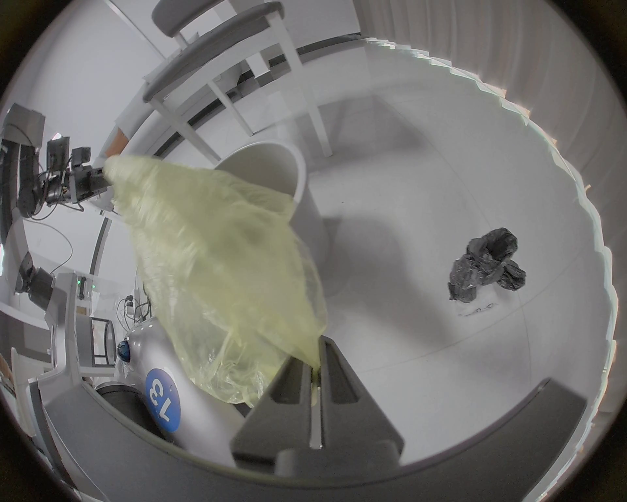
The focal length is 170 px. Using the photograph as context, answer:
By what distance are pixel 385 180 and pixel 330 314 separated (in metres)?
0.366

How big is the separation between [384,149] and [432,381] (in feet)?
1.993

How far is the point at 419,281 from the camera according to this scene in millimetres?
319

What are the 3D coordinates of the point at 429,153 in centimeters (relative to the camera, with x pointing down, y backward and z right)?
(-28.7, -39.3, 34.0)

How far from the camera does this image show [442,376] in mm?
242

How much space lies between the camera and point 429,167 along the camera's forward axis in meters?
0.382

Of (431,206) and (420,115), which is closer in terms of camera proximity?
(431,206)

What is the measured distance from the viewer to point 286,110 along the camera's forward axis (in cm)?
70.3

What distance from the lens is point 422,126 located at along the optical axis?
1.407 ft

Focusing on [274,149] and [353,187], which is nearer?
[274,149]

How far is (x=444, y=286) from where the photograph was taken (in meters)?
0.298

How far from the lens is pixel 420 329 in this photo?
290 millimetres

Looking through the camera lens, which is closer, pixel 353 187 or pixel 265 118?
pixel 353 187

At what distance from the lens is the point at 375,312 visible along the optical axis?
1.084 ft

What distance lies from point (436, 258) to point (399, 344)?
19.9 cm

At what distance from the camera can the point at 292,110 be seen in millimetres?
684

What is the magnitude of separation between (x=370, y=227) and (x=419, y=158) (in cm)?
26.9

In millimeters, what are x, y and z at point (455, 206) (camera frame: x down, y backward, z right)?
(-111, -333, 348)

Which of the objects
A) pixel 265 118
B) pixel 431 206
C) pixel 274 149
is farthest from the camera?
pixel 265 118

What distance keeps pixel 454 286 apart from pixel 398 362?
0.604 feet

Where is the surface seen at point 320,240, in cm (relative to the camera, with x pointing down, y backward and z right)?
(-2.2, -31.3, 1.4)

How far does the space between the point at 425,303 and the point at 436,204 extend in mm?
240

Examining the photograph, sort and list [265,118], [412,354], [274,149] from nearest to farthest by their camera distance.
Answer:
[274,149]
[412,354]
[265,118]
